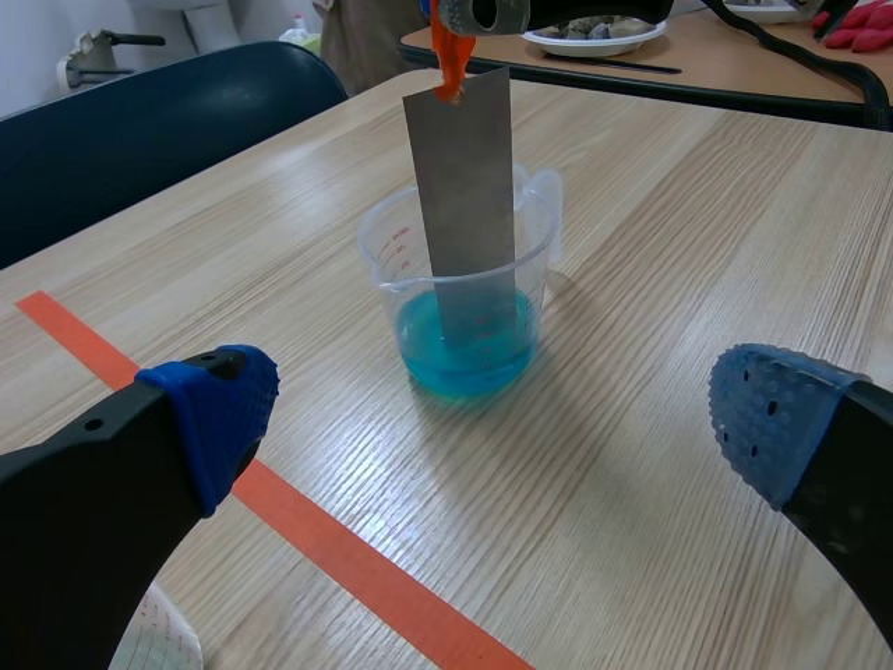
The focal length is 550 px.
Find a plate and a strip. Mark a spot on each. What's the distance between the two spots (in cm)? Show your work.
Plate: pixel (563, 48), depth ≈ 65.4 cm
Strip: pixel (423, 617), depth ≈ 21.2 cm
Offset in the image plane ≈ 48.6 cm
Depth offset = 65.4 - 21.2 = 44.2 cm
Straight-line distance = sqrt(offset in the image plane^2 + depth offset^2) = sqrt(48.6^2 + 44.2^2) = 65.7 cm
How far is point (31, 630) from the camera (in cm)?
6.1
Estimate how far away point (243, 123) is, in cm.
59.9
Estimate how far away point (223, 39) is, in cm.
202.6
